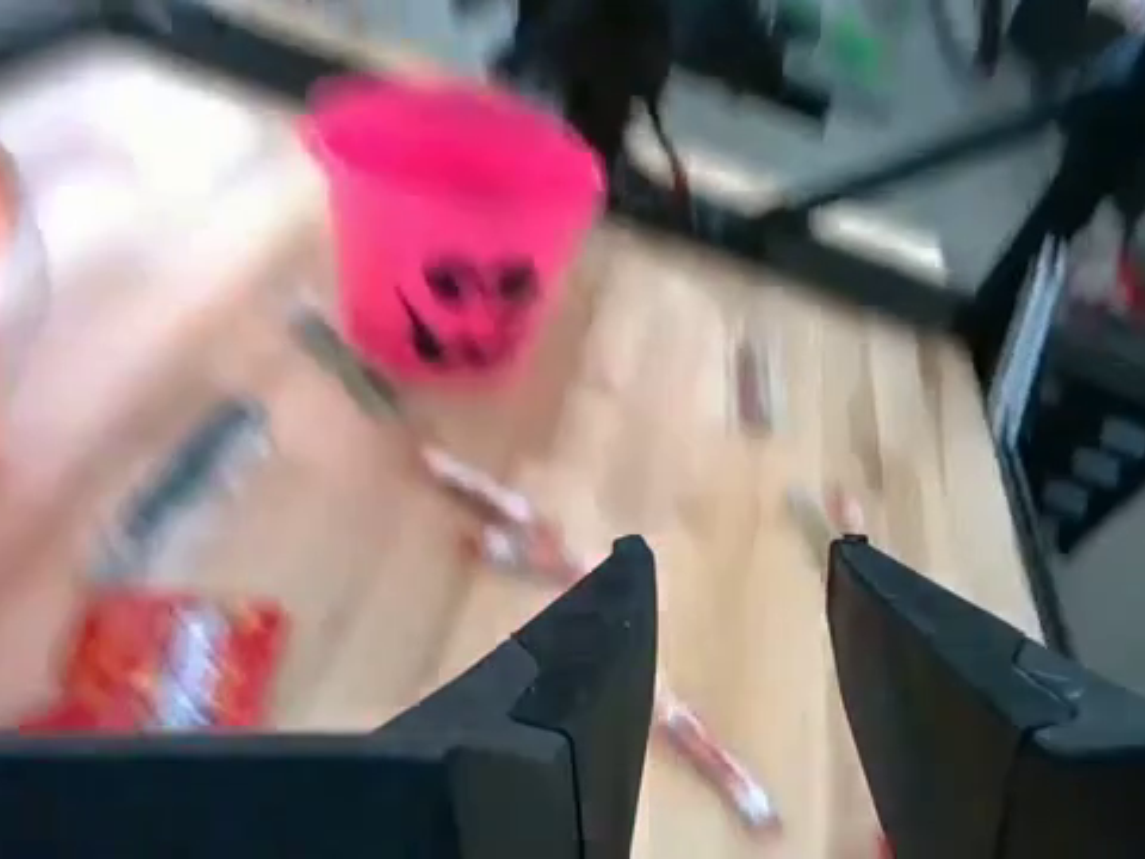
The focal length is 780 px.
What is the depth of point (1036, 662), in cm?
7.0
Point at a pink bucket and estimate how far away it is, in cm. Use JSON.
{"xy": [456, 227], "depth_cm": 35.7}
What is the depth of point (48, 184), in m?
0.448
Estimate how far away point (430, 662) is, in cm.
32.4
